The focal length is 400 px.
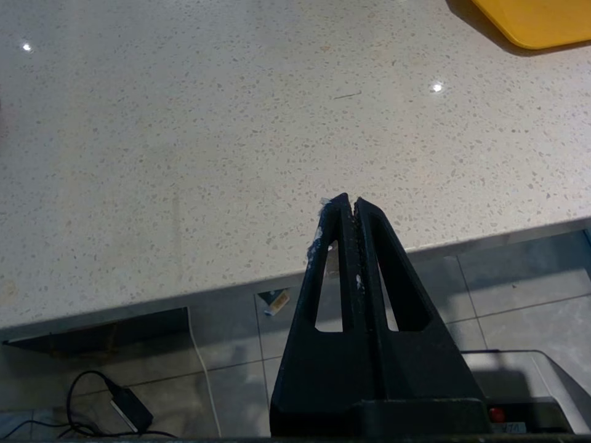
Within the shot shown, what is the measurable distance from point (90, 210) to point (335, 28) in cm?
27.7

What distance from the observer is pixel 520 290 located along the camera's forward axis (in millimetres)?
1120

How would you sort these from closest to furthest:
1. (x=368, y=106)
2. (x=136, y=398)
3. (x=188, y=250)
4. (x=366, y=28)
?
(x=188, y=250), (x=368, y=106), (x=366, y=28), (x=136, y=398)

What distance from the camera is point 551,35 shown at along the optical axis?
37.2 centimetres

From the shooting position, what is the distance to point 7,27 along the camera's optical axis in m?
0.408

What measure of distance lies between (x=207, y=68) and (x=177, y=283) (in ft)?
0.668

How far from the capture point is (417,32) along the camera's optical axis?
0.383 metres

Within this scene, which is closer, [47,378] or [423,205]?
[423,205]

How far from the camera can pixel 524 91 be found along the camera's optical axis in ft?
1.146

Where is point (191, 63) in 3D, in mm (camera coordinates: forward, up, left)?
(378, 147, 96)

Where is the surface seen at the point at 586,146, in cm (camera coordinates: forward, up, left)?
(32.4, 6.3, -24.7)

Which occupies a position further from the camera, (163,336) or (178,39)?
(163,336)

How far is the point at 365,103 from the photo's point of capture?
352mm

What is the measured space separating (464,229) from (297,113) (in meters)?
0.170

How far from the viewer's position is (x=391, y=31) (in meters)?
0.384

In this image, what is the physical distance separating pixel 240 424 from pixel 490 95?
996 millimetres

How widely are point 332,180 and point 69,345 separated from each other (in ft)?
3.687

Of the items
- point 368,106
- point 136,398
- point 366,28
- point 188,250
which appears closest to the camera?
point 188,250

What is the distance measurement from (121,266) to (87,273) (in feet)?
0.082

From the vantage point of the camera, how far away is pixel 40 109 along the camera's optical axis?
36.6 centimetres

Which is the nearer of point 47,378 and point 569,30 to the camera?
point 569,30

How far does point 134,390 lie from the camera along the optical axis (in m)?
1.093

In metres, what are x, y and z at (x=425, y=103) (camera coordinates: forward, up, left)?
(0.349, 0.104, -0.115)
